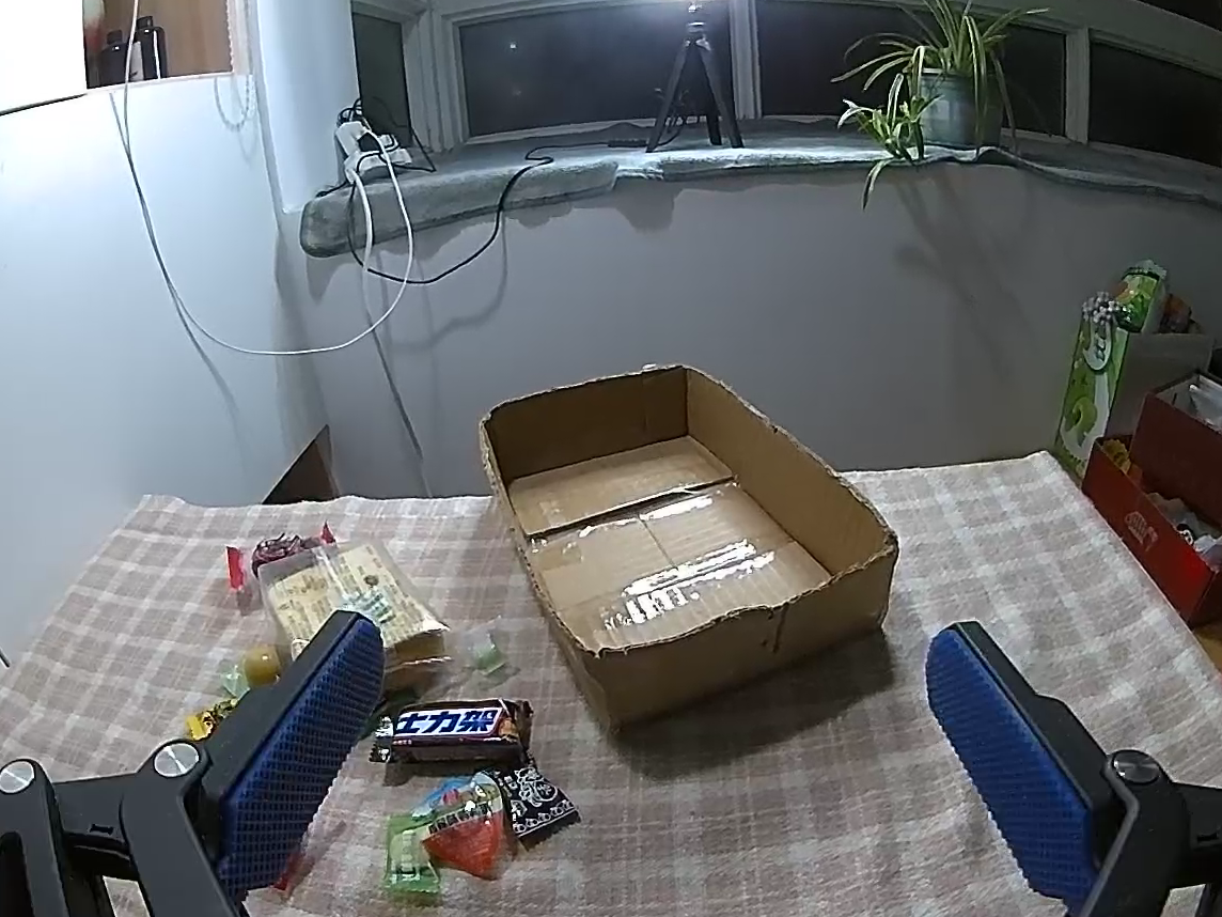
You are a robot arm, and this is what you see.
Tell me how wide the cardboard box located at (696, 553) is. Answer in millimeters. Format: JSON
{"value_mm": 186}
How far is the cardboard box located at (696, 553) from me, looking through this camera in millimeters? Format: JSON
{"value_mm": 396}
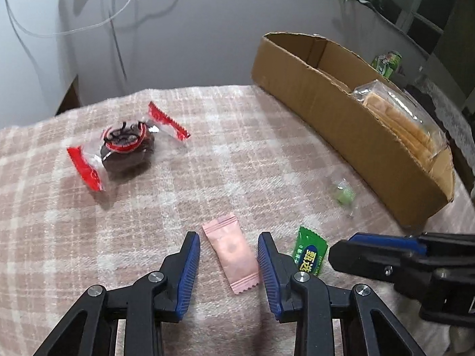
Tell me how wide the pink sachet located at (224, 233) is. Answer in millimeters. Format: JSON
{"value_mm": 20}
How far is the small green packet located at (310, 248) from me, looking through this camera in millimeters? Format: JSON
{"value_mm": 126}
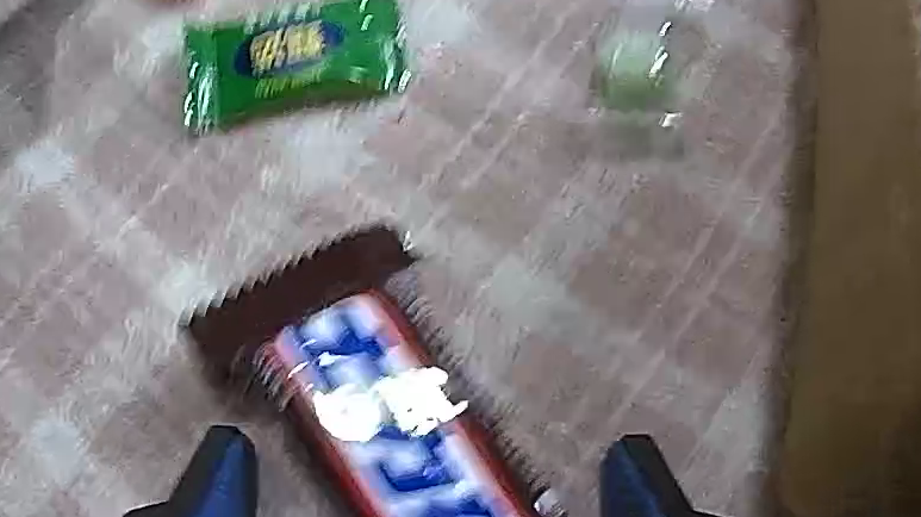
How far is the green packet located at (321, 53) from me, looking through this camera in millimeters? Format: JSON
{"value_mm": 142}
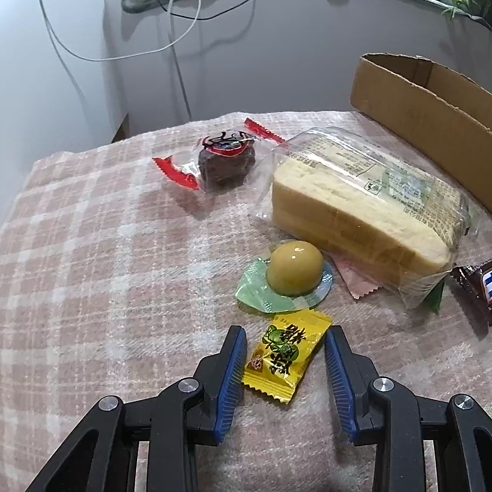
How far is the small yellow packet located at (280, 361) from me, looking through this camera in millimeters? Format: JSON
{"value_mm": 109}
